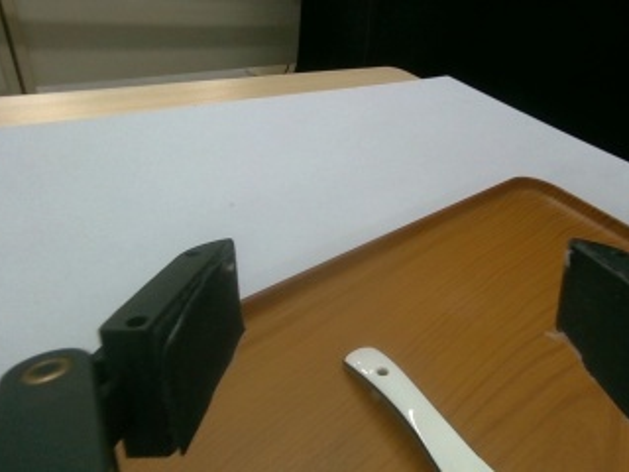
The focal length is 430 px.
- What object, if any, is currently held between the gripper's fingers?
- Nothing; the gripper is empty.
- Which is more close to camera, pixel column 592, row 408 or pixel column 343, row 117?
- pixel column 592, row 408
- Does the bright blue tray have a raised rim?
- The tray is brown, and it has a raised rim.
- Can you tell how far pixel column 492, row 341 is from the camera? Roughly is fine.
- 22 centimetres
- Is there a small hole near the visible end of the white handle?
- Yes, there is.
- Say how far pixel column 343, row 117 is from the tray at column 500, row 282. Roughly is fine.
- 24 centimetres
